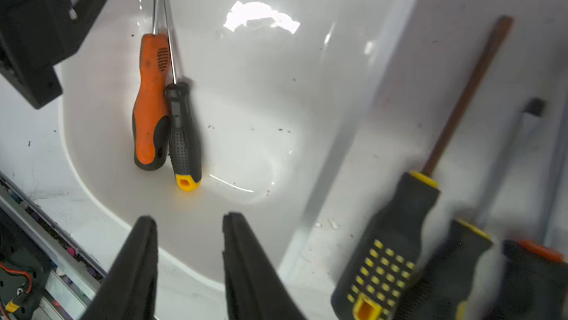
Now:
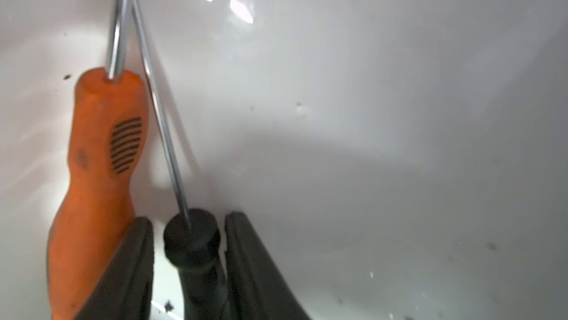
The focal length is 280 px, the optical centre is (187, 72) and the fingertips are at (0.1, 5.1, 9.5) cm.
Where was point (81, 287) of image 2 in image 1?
[151, 123]
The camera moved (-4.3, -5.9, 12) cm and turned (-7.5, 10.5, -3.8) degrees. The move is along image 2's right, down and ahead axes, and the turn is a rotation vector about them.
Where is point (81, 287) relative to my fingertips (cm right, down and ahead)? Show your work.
Same point in image 1: (151, 123)
Lens distortion: small
Corrected for the turn = (151, 123) rotated by (7.5, -10.5, 3.8) degrees = (96, 83)
Shift in y = 83 − 287 = -204 px
Pixels from centre = 83 − 72 = 11 px
Depth = (focal length × move down − pixels from centre × move ahead) / shift = (280 × (-5.9) − 11 × 12) / (-204) = (-1652 − 132) / (-204) = -1784 / (-204) = 8.7 cm
Right of the camera ≈ -3.3 cm
Down from the camera ≈ 6.3 cm
From the fingertips = (right, down, depth) − fingertips = (-3.3, 6.3, 8.7) − (0.1, 5.1, 9.5) = (-3.4, 1.2, -0.8) cm
Is that point where the fingertips would close? maybe
